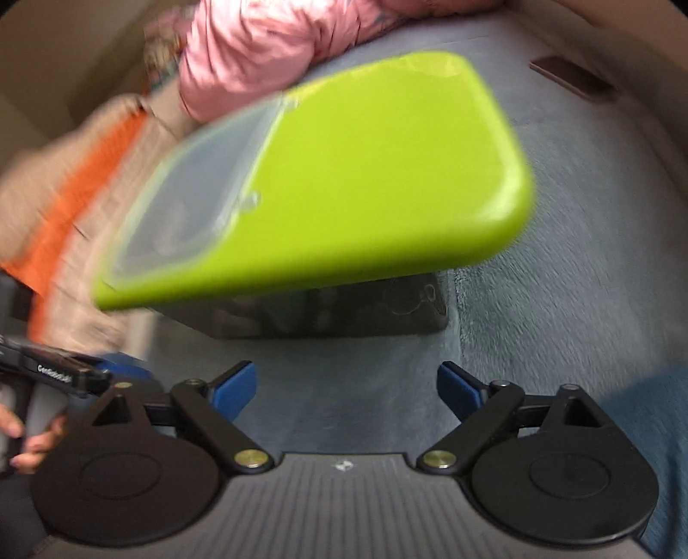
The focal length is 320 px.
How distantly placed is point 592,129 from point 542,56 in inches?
9.22

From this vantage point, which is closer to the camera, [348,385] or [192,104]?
[348,385]

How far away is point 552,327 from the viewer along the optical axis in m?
0.206

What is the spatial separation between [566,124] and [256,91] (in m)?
0.630

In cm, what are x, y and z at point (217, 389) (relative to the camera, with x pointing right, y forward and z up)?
(-4.2, 9.5, -3.0)

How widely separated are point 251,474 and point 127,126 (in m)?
1.097

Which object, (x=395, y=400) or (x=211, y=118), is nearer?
(x=395, y=400)

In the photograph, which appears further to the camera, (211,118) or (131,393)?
(211,118)

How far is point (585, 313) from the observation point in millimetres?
196

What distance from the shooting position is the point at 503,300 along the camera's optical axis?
9.26 inches

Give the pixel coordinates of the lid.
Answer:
(365, 172)

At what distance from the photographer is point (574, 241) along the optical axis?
8.75 inches

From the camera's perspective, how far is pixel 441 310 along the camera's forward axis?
23.2 centimetres

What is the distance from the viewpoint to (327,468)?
56 mm

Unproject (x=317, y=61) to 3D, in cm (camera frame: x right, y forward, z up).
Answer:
(-7.4, 65.1, 58.8)

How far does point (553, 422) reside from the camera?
6.7cm

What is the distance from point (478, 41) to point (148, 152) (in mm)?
931

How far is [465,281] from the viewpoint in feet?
0.858
